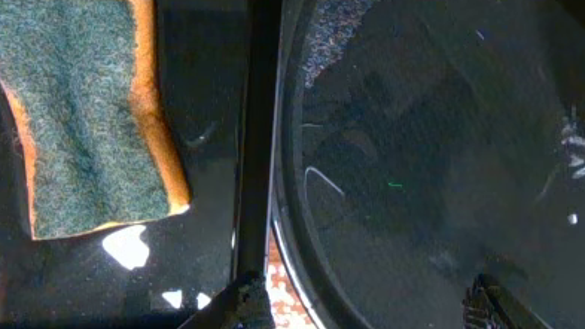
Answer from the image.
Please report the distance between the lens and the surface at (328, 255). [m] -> Around 0.245 metres.
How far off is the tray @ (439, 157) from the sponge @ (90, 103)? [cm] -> I get 16.1 centimetres.
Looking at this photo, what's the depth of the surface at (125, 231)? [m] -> It's roughly 0.224 metres from the lens.
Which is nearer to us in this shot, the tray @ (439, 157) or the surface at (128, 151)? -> The surface at (128, 151) is closer.
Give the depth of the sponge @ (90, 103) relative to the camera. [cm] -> Roughly 18.6 centimetres.
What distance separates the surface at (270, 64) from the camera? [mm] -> Depth: 213 millimetres.
